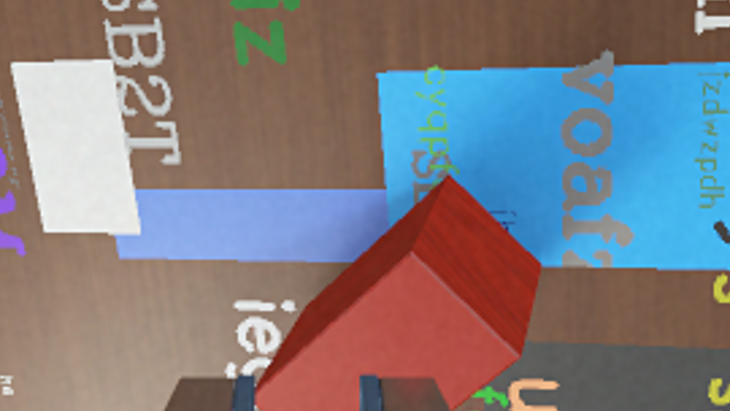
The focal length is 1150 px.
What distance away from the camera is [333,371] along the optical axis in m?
0.162

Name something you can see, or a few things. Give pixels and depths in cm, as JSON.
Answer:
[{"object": "block", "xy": [404, 323], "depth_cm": 15.6}]

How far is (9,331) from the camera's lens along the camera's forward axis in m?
0.212

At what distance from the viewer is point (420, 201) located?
0.182 meters

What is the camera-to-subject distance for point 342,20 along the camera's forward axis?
0.176m
